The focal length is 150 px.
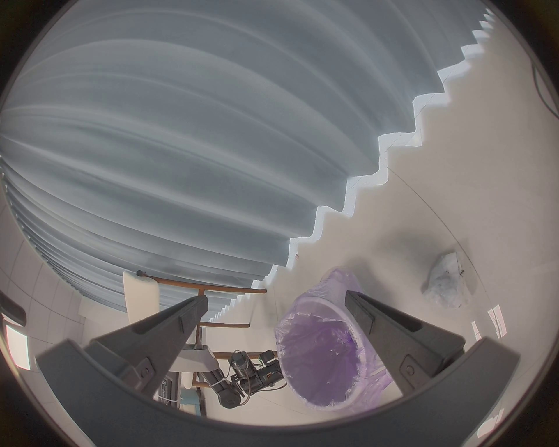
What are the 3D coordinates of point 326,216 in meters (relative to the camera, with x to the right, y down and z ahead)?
(0.197, -0.028, 0.606)

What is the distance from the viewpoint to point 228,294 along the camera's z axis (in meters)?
1.164

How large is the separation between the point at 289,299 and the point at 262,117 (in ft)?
2.381

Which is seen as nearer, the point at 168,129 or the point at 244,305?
the point at 168,129

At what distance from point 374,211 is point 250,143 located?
411 millimetres

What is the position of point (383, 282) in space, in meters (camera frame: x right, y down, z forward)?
(0.283, 0.160, 0.340)

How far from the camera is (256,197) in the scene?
515mm

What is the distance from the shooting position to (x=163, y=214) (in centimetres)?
49.3

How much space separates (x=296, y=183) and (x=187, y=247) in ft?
1.862

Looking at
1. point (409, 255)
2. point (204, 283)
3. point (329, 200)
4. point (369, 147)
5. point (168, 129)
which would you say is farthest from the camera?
point (204, 283)

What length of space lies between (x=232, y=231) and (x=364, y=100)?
2.145 ft

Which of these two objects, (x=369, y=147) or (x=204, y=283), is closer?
(x=369, y=147)

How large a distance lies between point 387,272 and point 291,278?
451mm

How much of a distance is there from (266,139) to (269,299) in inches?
31.45

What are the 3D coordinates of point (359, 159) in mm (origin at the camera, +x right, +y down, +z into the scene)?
(244, -195, 407)

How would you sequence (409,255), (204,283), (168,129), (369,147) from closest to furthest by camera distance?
(168,129), (409,255), (369,147), (204,283)

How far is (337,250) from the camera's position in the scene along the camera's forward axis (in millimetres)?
516

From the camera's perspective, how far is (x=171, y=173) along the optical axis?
38.5cm

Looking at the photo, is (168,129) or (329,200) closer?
(168,129)

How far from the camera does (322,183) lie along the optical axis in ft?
1.494

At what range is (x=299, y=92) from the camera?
25.1 cm

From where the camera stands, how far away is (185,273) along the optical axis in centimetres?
78.7

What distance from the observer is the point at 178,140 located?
0.285 meters
